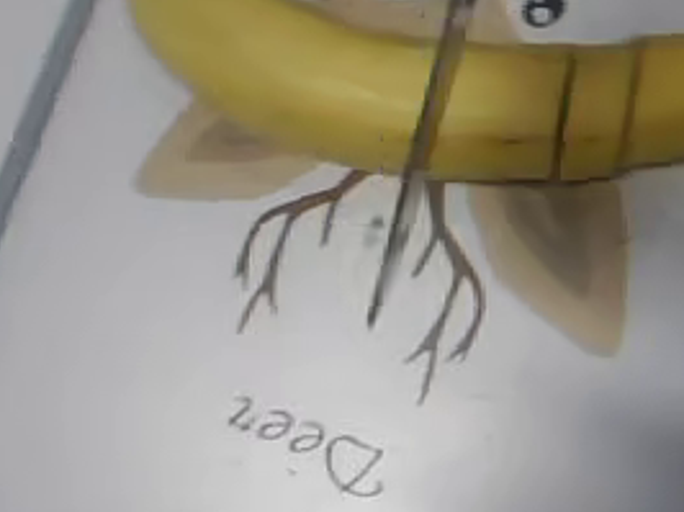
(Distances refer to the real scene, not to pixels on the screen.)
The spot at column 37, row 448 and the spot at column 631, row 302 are 16.1 cm apart.
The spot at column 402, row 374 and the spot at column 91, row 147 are 10.7 cm apart.
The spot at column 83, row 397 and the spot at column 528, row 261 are 12.4 cm apart.
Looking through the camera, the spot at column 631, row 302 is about 31.4 cm away.
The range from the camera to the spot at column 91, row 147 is 35.3 cm.
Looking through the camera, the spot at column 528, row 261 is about 32.1 cm away.
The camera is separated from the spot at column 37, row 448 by 34.2 cm.
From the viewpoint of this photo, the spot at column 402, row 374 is 32.3 cm away.
